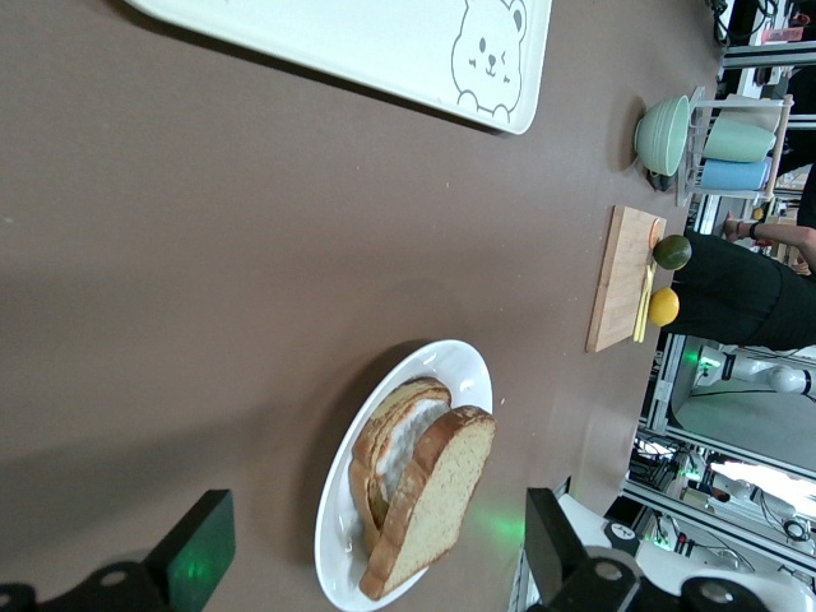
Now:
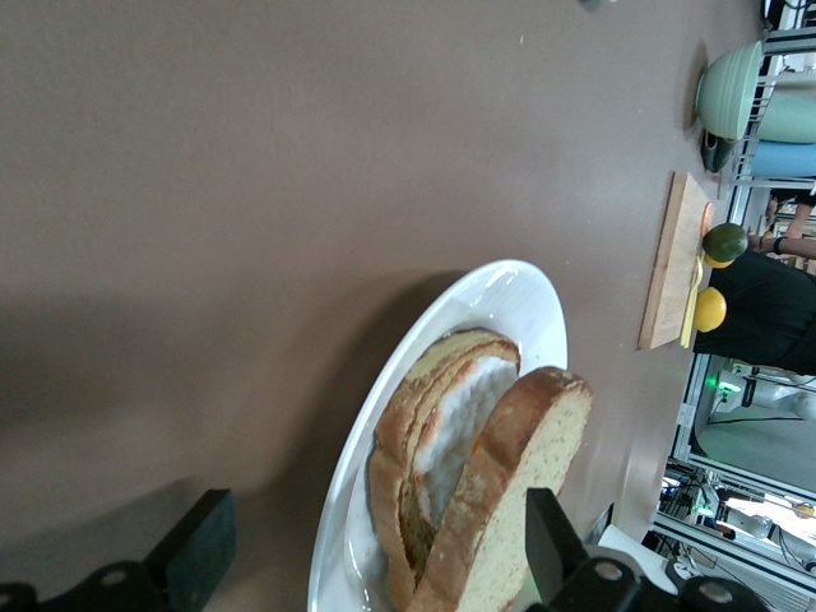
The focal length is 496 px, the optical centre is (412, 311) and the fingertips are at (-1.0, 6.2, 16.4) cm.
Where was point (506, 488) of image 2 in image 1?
[426, 484]
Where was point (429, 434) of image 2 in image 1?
[384, 451]
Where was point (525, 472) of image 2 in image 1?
[440, 473]
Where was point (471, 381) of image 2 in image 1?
[411, 418]
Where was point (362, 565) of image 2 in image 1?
[348, 528]
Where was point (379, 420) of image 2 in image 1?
[354, 443]
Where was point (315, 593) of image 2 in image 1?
[318, 544]
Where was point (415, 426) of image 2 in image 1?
[375, 447]
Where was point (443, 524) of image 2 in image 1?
[391, 504]
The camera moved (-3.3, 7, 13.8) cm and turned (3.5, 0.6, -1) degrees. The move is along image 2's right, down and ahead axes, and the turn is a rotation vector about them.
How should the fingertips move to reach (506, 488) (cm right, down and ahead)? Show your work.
In image 1: (426, 484)
Lens distortion: small
Corrected for the turn = (426, 484) rotated by (-3.5, -0.6, 1) degrees = (418, 519)
Disparity in x = 418 - 506 = -88 px
Pixels from centre = 418 - 412 = 6 px
Depth = (focal length * move right - pixels from centre * move ahead) / disparity = (496 * (-3.3) - 6 * 13.8) / (-88) = (-1636.8 - 82.8) / (-88) = -1719.6 / (-88) = 19.5 cm
Right of the camera = (x - centre x) * depth / focal length = (506 - 412) * 19.5 / 496 = 3.7 cm
Down from the camera = (y - centre y) * depth / focal length = (488 - 311) * 19.5 / 496 = 7.0 cm
From the fingertips = (right, down, depth) - fingertips = (3.7, 7.0, 19.5) - (-1.0, 6.2, 16.4) = (4.7, 0.8, 3.1) cm
If I closed now, would that point be between the fingertips? no
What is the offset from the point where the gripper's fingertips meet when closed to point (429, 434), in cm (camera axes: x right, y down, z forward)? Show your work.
In image 1: (384, 451)
Lens distortion: small
Corrected for the turn = (384, 451) rotated by (-3.5, -0.6, 1) degrees = (375, 484)
Disparity in x = 375 - 429 = -54 px
Pixels from centre = 375 - 412 = -37 px
Depth = (focal length * move right - pixels from centre * move ahead) / disparity = (496 * (-3.3) - (-37) * 13.8) / (-54) = (-1636.8 - (-510.6)) / (-54) = -1126.2 / (-54) = 20.9 cm
Right of the camera = (x - centre x) * depth / focal length = (429 - 412) * 20.9 / 496 = 0.7 cm
Down from the camera = (y - centre y) * depth / focal length = (434 - 311) * 20.9 / 496 = 5.2 cm
From the fingertips = (right, down, depth) - fingertips = (0.7, 5.2, 20.9) - (-1.0, 6.2, 16.4) = (1.7, -1.0, 4.5) cm
If I closed now, would that point be between the fingertips? no
